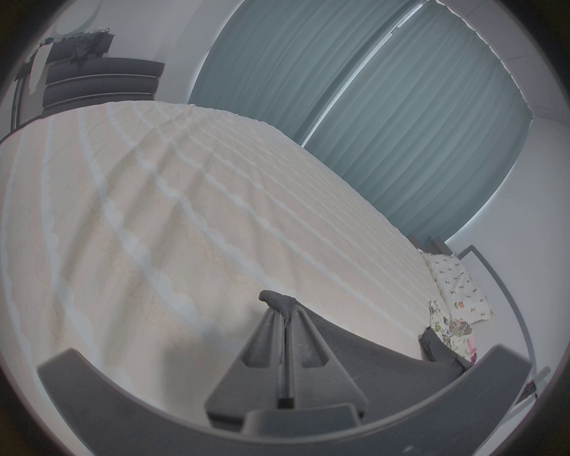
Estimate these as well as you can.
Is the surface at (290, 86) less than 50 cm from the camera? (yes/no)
no

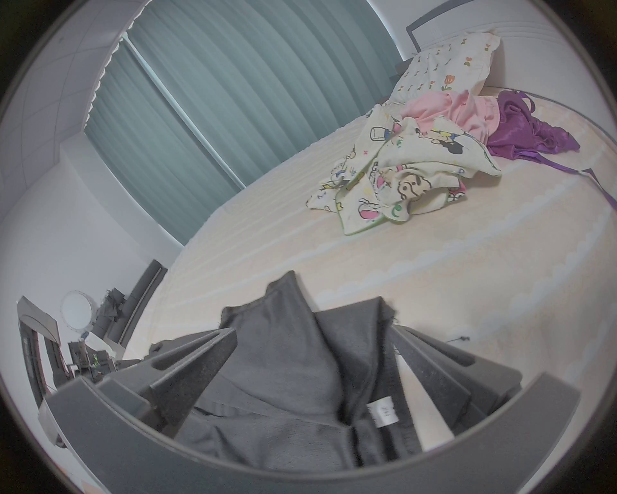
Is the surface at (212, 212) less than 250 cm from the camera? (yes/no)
yes

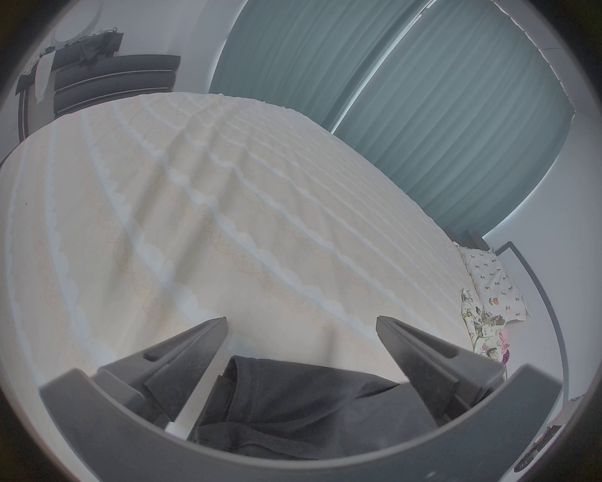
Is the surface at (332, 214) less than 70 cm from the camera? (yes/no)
yes

